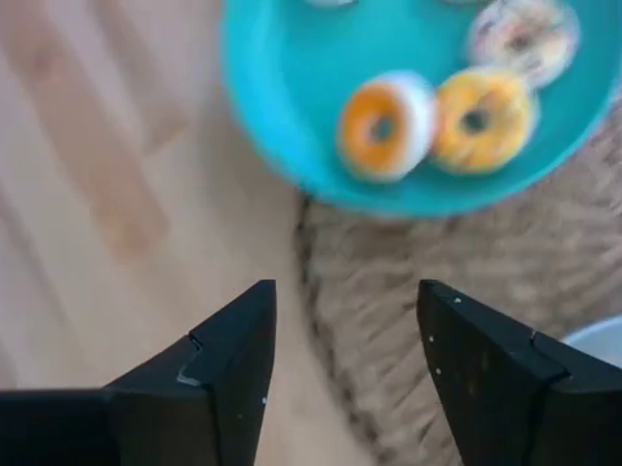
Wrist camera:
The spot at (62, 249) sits 0.262 m from the camera.
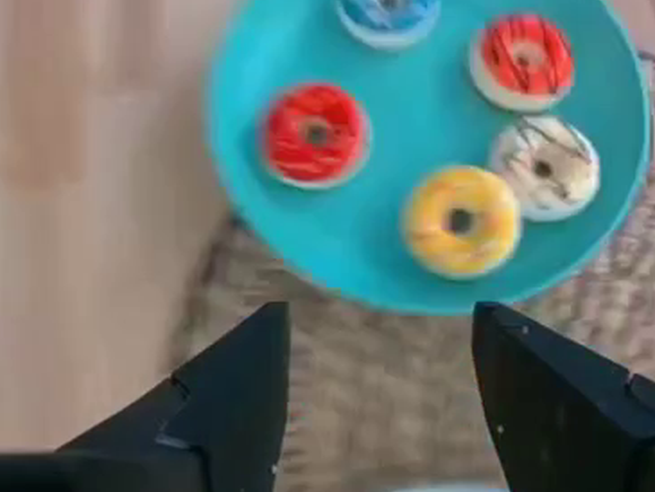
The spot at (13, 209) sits 0.290 m from the camera.
